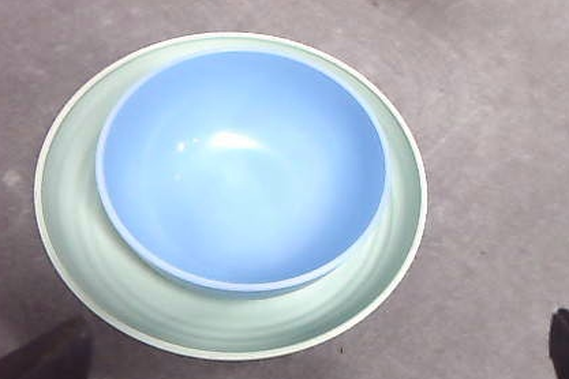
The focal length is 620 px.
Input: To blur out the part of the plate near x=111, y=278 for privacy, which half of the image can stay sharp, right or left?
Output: right
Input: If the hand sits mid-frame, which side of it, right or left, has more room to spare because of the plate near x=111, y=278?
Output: right
